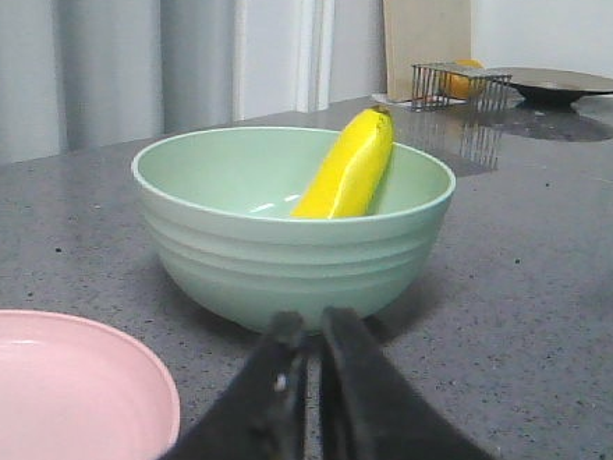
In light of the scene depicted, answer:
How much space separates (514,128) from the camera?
1.023 metres

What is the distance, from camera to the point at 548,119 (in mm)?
1114

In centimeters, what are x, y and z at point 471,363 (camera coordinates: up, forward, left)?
(-7.8, 41.0, -9.7)

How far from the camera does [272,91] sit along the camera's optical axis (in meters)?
0.970

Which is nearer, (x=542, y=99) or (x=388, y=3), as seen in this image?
(x=388, y=3)

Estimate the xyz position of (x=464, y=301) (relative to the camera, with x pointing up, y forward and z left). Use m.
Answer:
(-0.050, 0.486, -0.111)

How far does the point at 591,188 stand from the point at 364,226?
50.2 centimetres

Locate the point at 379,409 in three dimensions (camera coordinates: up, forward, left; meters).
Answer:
(-0.021, 0.080, -0.008)

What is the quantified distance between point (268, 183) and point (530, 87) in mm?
812

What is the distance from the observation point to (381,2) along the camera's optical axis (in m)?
1.115

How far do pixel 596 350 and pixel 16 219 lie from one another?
1.429 feet

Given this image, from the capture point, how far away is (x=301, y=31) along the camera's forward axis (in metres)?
0.966

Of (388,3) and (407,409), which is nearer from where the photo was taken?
(407,409)

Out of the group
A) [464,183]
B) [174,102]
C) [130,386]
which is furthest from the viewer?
[174,102]

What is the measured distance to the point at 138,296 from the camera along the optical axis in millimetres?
451

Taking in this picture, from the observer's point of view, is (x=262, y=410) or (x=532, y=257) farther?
(x=532, y=257)

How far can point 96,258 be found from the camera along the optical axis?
19.52 inches

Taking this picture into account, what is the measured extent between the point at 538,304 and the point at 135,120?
536 mm

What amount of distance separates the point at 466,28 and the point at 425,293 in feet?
2.854

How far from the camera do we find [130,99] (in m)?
0.818

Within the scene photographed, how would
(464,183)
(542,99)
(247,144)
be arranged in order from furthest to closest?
1. (542,99)
2. (464,183)
3. (247,144)

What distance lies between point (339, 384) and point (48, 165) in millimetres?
648

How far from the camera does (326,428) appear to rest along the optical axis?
0.109m
